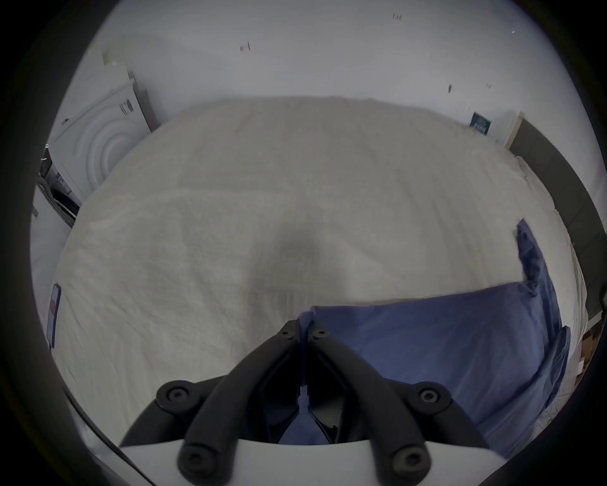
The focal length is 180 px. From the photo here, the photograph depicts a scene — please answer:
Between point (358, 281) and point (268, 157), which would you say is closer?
point (358, 281)

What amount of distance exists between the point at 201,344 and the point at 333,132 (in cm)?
42.9

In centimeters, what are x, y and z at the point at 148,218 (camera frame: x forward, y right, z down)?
(21.5, -25.0, -4.1)

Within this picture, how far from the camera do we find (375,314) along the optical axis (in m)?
0.148

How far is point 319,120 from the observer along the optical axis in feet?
1.266

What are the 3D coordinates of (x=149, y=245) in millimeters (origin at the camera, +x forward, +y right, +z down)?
(190, -218, 2)

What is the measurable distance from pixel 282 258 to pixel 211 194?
15.1 centimetres

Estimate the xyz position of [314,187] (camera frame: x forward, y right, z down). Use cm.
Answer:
(23.5, 1.4, -7.7)

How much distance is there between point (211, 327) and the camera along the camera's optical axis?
0.474 ft

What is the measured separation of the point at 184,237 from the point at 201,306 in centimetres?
9.7

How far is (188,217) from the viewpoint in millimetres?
212

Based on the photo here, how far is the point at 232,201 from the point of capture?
0.734ft

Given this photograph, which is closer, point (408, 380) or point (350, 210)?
point (408, 380)

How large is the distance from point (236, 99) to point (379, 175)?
2.590 ft

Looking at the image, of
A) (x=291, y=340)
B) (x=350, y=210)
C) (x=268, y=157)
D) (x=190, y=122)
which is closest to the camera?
(x=291, y=340)

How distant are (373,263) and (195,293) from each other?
0.190 m

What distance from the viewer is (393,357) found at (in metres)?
0.126

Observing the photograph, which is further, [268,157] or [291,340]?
[268,157]

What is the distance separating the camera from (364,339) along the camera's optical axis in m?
0.136

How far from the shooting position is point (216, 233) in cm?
19.8

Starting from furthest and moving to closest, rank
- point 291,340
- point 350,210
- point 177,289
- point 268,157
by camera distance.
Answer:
point 268,157 → point 350,210 → point 177,289 → point 291,340

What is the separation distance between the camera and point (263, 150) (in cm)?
29.3

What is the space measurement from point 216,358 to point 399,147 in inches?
18.06
